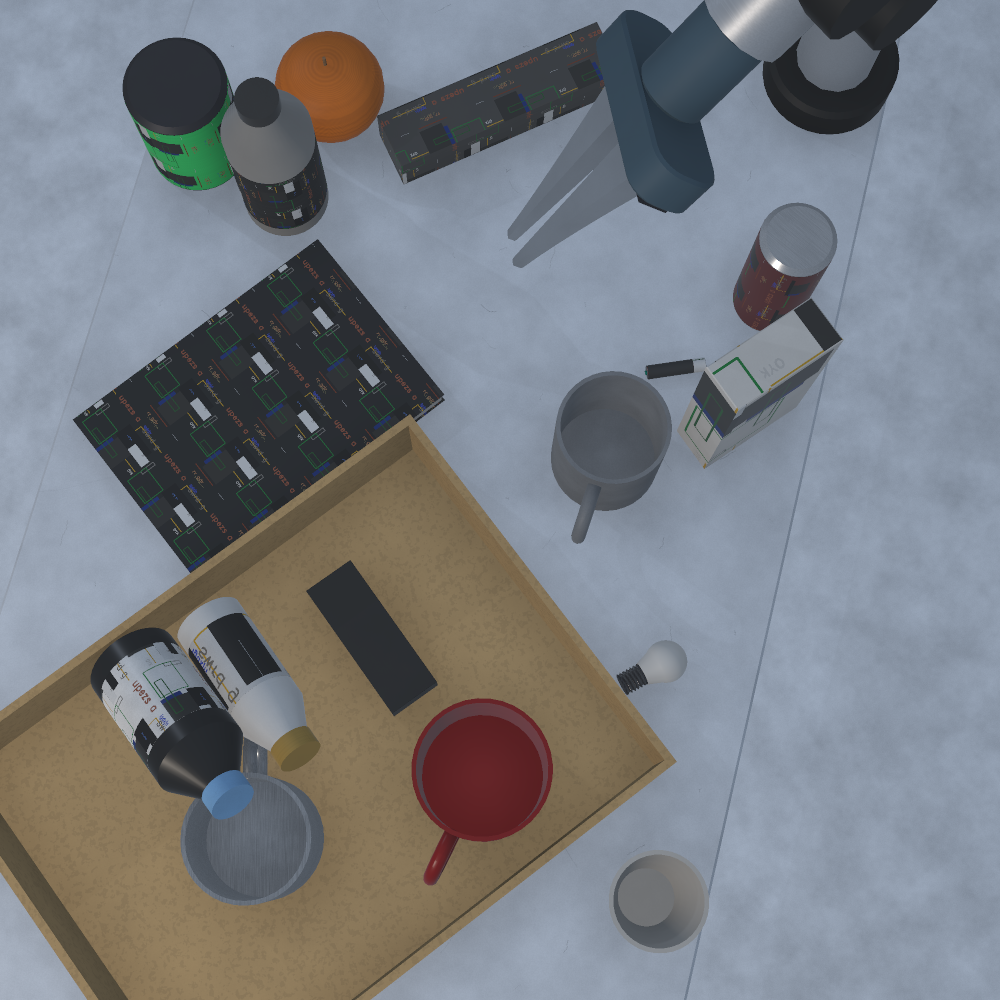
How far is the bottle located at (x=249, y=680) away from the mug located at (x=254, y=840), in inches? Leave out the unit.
5.7
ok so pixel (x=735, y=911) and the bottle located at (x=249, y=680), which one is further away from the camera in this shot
pixel (x=735, y=911)
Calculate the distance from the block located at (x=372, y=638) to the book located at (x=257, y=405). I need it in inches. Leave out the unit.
7.6
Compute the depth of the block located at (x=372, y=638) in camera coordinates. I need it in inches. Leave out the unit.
46.7
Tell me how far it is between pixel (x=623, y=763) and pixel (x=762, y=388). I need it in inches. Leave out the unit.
11.6
